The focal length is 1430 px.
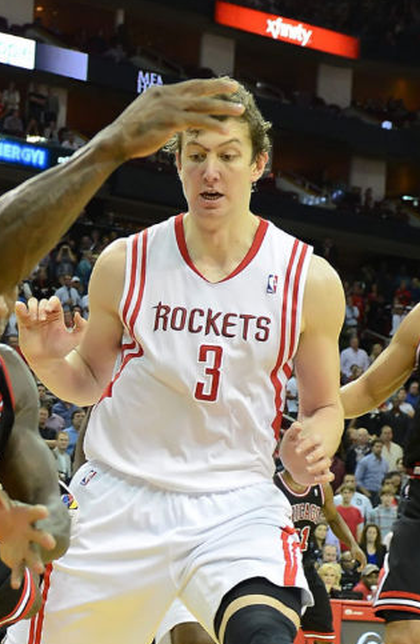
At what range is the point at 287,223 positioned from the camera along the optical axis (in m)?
30.7

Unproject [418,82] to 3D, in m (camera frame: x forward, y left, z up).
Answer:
(37.18, -5.32, 6.12)

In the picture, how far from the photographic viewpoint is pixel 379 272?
33.5 m

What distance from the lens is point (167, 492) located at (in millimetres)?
4112

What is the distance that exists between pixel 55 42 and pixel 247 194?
26.8 metres

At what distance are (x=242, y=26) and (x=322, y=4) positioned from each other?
341cm

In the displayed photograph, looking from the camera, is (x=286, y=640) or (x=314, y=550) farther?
(x=314, y=550)

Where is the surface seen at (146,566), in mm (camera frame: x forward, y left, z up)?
(4000, 180, -687)

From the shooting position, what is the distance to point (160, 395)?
13.8ft

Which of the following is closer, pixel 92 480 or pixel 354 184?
pixel 92 480

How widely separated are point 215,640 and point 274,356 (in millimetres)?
842

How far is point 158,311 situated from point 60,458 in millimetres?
8983

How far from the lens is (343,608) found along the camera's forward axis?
1322cm

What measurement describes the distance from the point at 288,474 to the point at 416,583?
159 centimetres

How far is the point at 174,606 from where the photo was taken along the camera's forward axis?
4337 mm

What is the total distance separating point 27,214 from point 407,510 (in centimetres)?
334

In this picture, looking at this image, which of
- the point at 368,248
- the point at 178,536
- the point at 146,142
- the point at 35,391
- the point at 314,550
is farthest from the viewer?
the point at 368,248

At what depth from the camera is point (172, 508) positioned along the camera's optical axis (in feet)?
13.3

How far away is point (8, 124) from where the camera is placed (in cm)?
2808

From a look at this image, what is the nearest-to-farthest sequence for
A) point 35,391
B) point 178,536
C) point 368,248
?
point 35,391, point 178,536, point 368,248

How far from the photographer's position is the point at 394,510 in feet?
51.9

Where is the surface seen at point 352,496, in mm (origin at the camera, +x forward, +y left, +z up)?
(15394, -1542, -1886)

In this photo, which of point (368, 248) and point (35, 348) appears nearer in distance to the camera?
point (35, 348)
